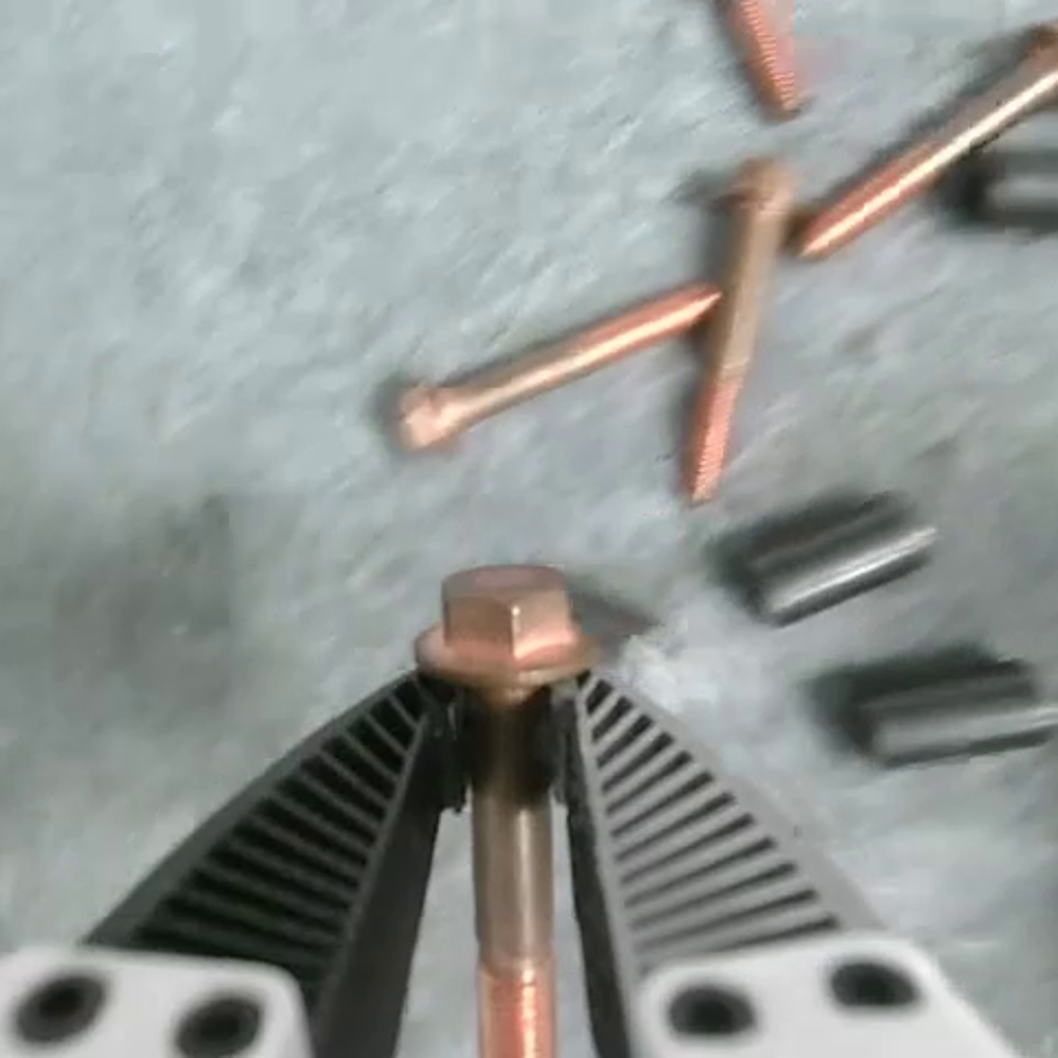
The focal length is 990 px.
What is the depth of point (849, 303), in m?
0.221
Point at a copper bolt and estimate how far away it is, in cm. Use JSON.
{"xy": [763, 186], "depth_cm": 21.5}
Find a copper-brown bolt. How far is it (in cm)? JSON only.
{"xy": [508, 640], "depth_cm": 12.0}
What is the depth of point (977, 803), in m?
0.208
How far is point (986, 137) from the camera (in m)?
0.216
